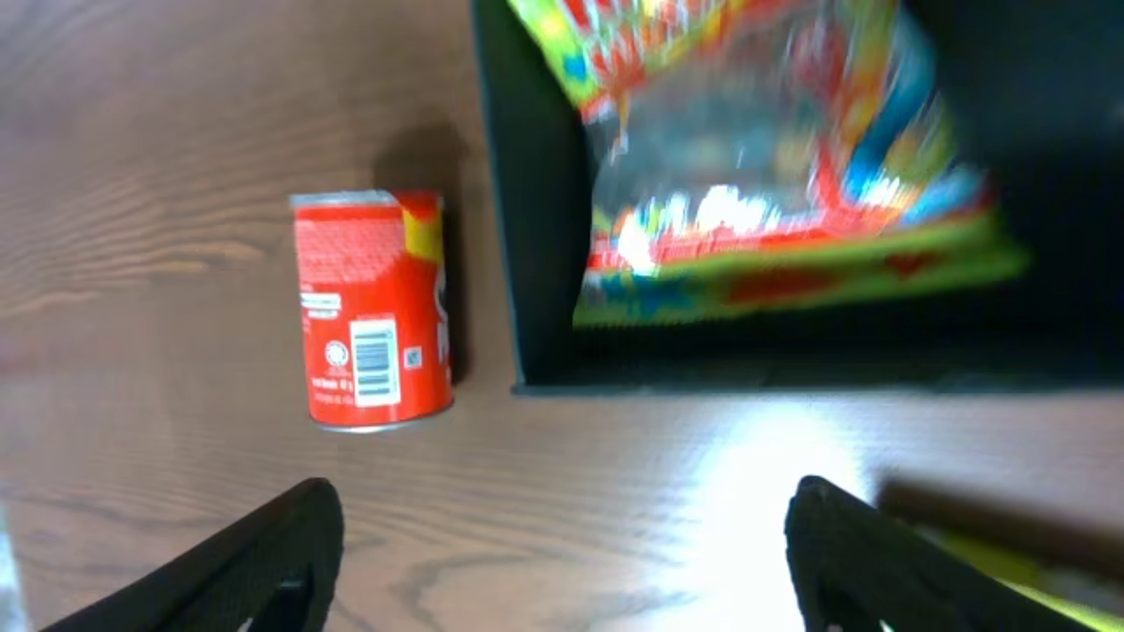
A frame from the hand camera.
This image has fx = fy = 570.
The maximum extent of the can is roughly 9.9 cm.
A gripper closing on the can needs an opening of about 6.0 cm.
